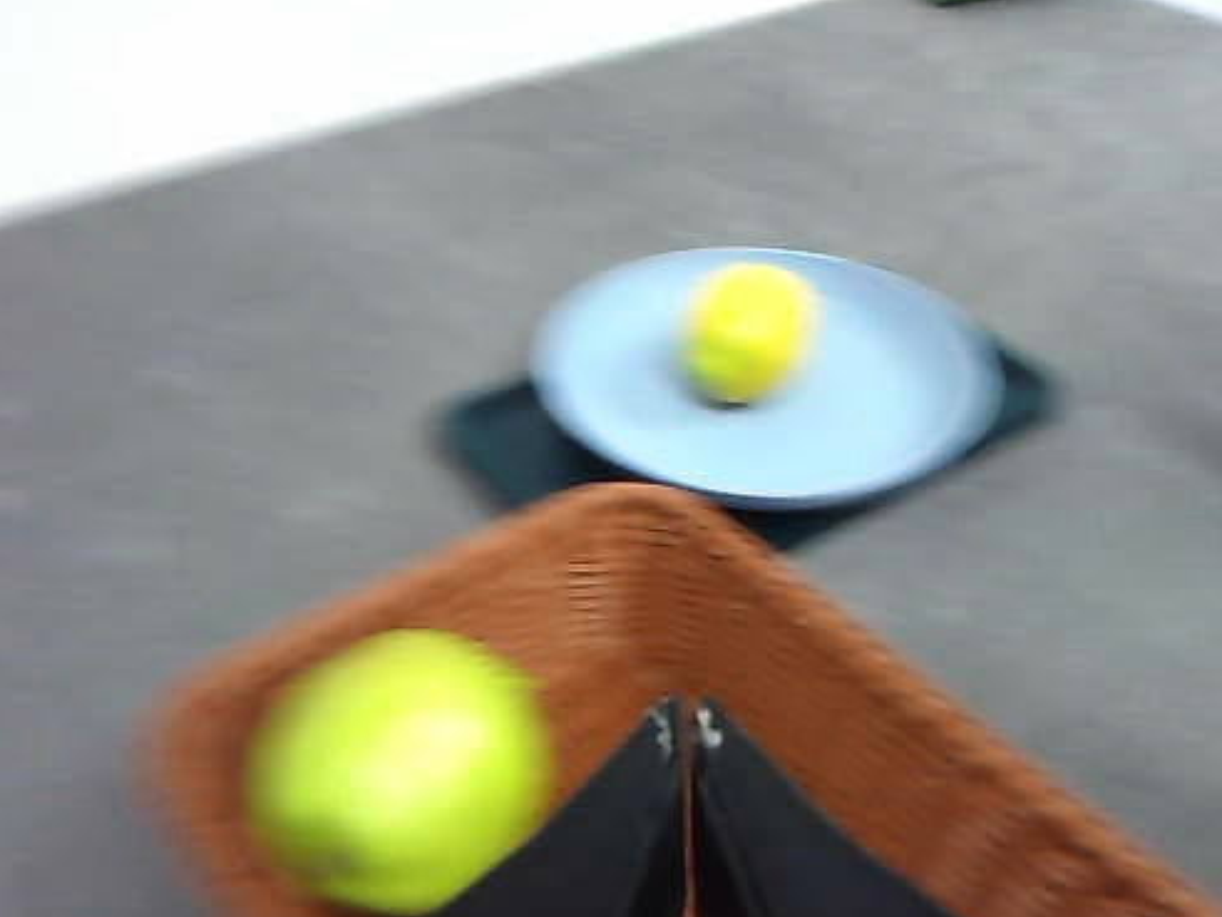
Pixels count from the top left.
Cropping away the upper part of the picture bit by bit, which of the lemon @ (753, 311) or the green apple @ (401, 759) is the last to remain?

the green apple

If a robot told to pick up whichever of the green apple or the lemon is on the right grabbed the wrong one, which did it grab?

the green apple

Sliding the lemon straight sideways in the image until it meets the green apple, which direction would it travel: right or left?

left

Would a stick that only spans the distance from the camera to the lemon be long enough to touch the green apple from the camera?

yes

